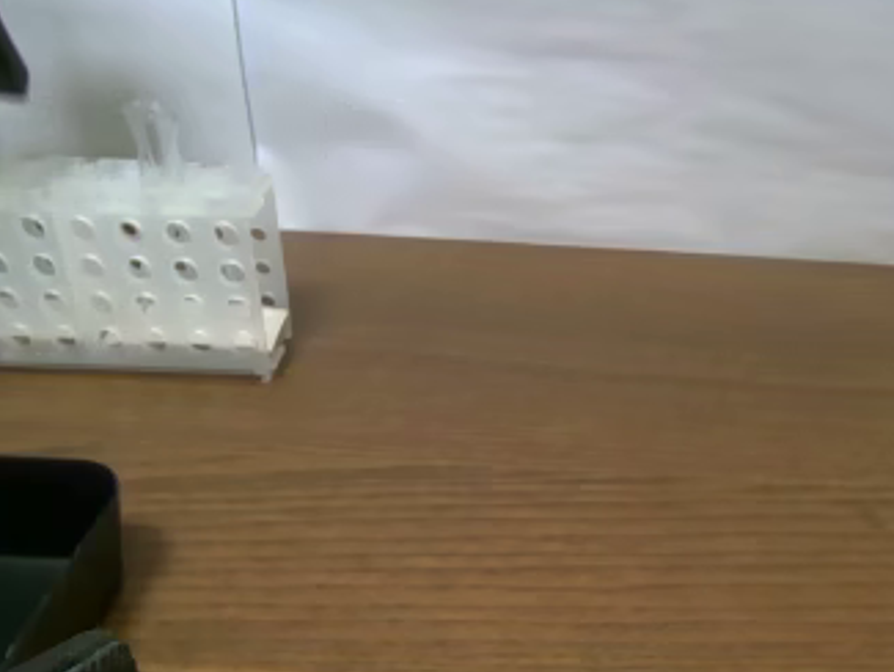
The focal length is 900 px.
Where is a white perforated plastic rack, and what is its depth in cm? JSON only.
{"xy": [81, 265], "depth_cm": 43.4}
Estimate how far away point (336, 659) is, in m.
0.314
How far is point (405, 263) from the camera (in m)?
0.593
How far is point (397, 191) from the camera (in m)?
0.612
